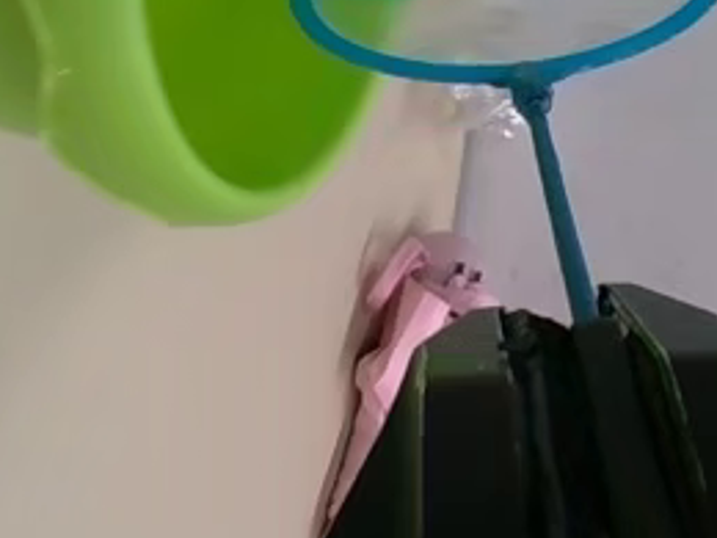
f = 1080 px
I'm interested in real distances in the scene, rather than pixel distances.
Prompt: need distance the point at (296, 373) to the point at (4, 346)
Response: Roughly 8.4 in.

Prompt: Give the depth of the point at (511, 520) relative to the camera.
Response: Roughly 2.5 in.

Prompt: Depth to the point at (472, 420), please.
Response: Roughly 2.7 in.

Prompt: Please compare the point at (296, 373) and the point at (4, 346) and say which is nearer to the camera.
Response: The point at (4, 346).

